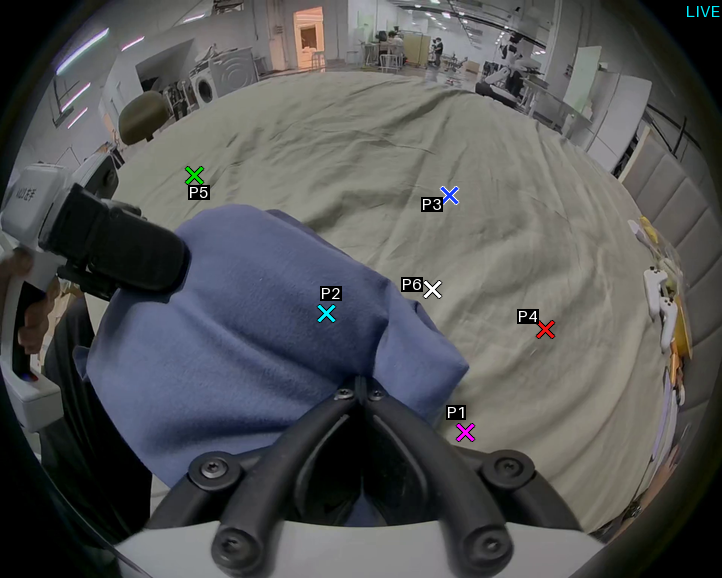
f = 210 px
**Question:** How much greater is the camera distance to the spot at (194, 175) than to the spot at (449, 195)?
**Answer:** Approx. 3.1 cm

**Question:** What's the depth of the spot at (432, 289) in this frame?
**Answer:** Approx. 13.2 cm

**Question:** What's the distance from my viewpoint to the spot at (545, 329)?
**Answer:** Approx. 11.8 cm

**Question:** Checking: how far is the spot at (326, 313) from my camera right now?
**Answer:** Approx. 10.6 cm

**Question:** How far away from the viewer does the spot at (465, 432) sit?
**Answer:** Approx. 9.4 cm

